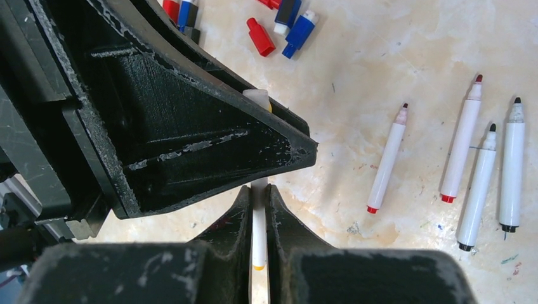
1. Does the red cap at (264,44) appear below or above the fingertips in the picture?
above
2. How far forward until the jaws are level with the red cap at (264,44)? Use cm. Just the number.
14.4
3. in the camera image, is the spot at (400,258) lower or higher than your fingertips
lower
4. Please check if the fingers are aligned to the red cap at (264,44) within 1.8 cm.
yes
